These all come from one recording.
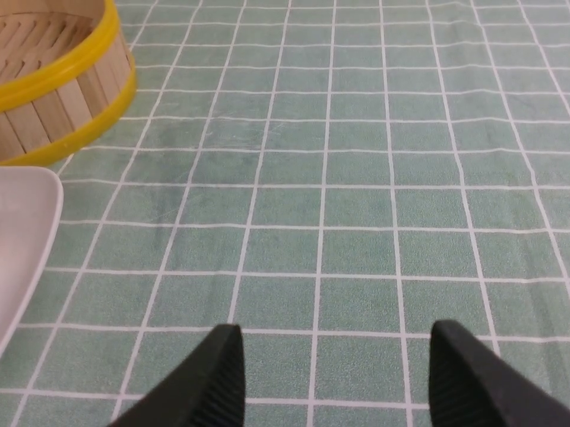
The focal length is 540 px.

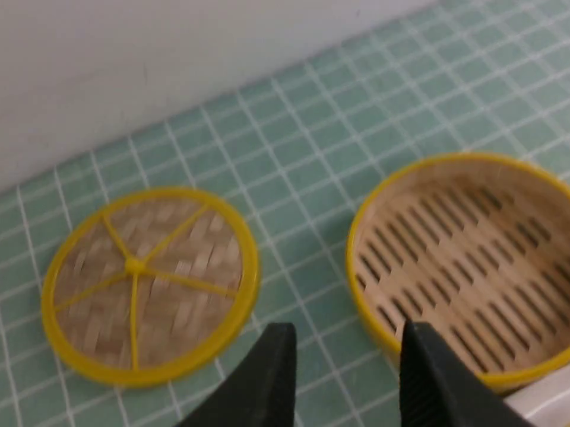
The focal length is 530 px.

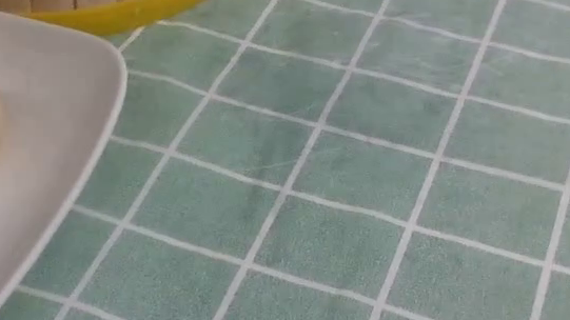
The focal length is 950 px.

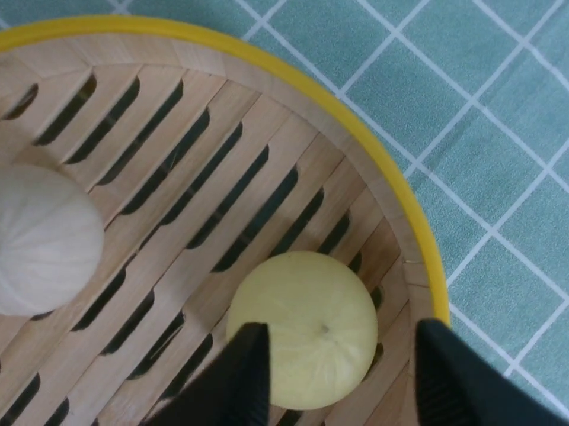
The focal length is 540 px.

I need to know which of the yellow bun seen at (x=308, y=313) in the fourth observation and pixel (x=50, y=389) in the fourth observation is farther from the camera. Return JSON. {"result": "pixel (x=50, y=389) in the fourth observation"}
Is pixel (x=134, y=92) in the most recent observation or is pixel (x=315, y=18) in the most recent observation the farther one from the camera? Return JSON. {"result": "pixel (x=315, y=18) in the most recent observation"}
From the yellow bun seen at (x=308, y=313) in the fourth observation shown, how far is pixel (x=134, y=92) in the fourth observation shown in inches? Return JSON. {"result_in": 4.5}
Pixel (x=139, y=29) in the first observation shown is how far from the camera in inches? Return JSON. {"result_in": 21.8}
